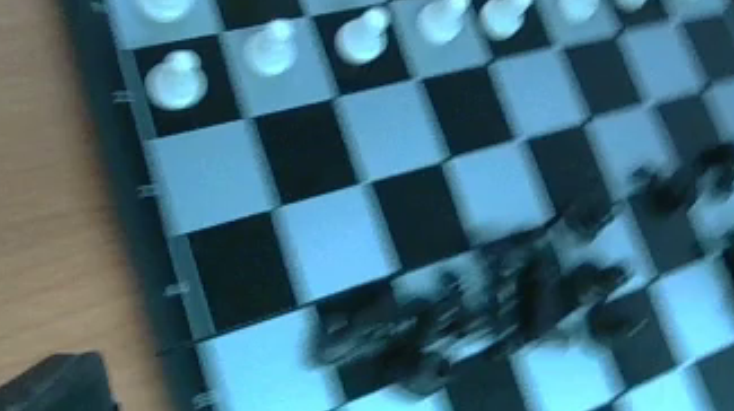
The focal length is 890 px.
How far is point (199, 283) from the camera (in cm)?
26.7
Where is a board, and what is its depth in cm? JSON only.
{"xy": [319, 188], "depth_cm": 29.2}
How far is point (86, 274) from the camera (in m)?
0.271
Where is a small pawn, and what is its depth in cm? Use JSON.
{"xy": [364, 35], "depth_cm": 30.8}
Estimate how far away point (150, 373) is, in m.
0.267
